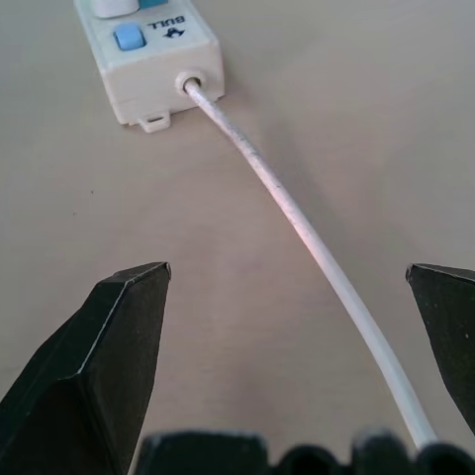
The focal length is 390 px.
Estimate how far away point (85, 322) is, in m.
0.065
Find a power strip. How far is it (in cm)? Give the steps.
Pixel: (147, 49)
Opposite edges: (100, 71), (210, 31)
Size in pixels = sqrt((210 - 100)**2 + (71 - 31)**2) = 117 px
Physical size ~ 5.5 cm
Distance = focal length * physical size / size in pixels = 390 * 5.5 / 117 = 18.3 cm
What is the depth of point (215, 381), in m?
0.121
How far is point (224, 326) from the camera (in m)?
0.136
